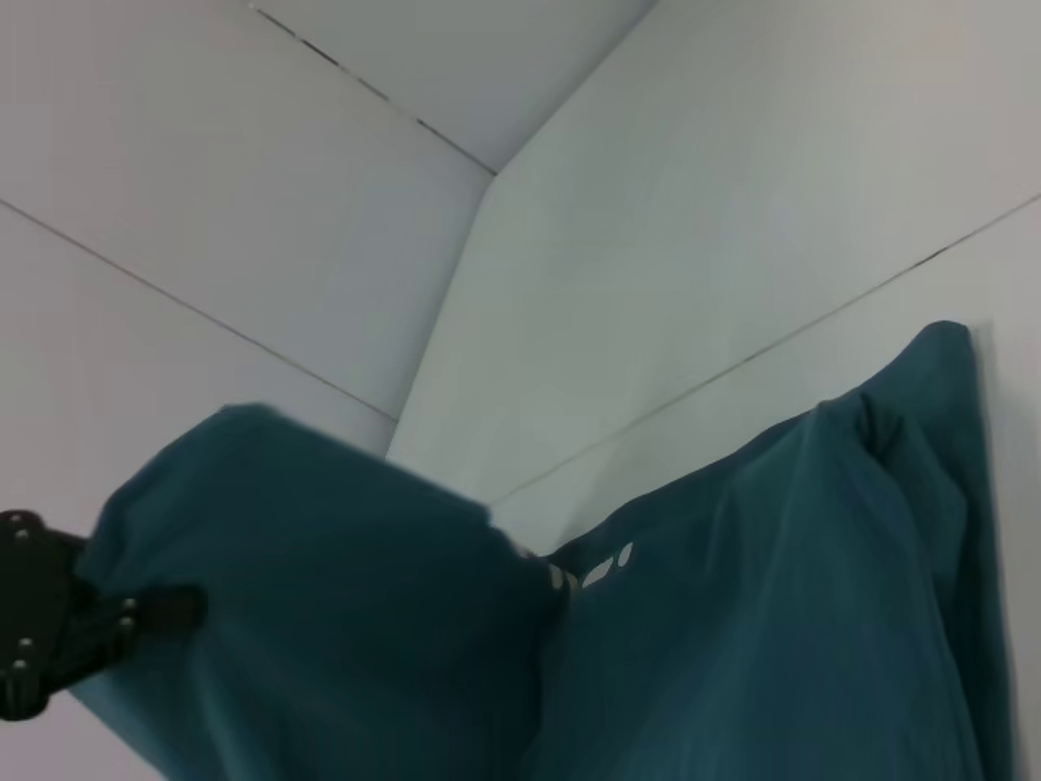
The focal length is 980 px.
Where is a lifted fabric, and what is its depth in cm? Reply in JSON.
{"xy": [327, 619], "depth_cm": 45.3}
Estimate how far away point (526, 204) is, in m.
1.103
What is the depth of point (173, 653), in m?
0.417
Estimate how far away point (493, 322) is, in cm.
96.9
